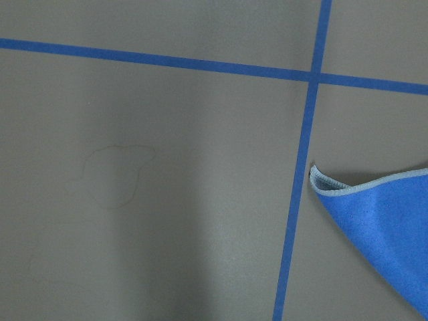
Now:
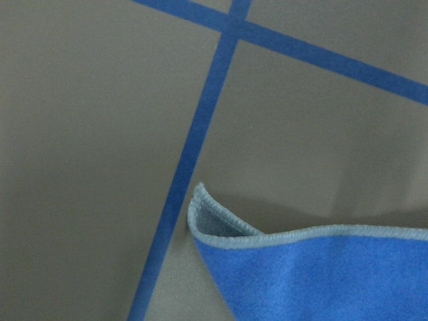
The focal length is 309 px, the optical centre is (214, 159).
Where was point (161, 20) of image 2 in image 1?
[275, 82]
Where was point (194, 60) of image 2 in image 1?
[296, 99]
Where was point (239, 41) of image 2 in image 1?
[319, 84]
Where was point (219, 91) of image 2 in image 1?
[313, 113]
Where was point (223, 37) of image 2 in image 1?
[310, 84]
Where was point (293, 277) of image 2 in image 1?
[377, 207]
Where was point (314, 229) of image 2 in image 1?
[383, 178]
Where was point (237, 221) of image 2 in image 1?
[337, 183]
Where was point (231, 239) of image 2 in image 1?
[341, 190]
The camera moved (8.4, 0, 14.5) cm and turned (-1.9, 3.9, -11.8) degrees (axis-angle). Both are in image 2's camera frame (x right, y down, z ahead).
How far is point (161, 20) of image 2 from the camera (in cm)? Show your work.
Same point in image 1: (275, 82)
Lens distortion: small
Without the rotation = (275, 82) rotated by (1.9, -3.9, 11.8) degrees = (269, 84)
Parallax in x = 269 - 161 = 108 px
Pixels from centre = 269 - 214 = 55 px
Depth = (focal length · move right - pixels from centre · move ahead) / parallax = (309 · 8.4 - 55 · 14.5) / 108 = (2595.6 - 797.5) / 108 = 1798.1 / 108 = 16.6 cm
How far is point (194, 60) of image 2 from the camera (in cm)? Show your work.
Same point in image 1: (296, 99)
Lens distortion: small
Without the rotation = (296, 99) rotated by (1.9, -3.9, 11.8) degrees = (286, 105)
Parallax in x = 286 - 194 = 92 px
Pixels from centre = 286 - 214 = 72 px
Depth = (focal length · move right - pixels from centre · move ahead) / parallax = (309 · 8.4 - 72 · 14.5) / 92 = (2595.6 - 1044) / 92 = 1551.6 / 92 = 16.9 cm
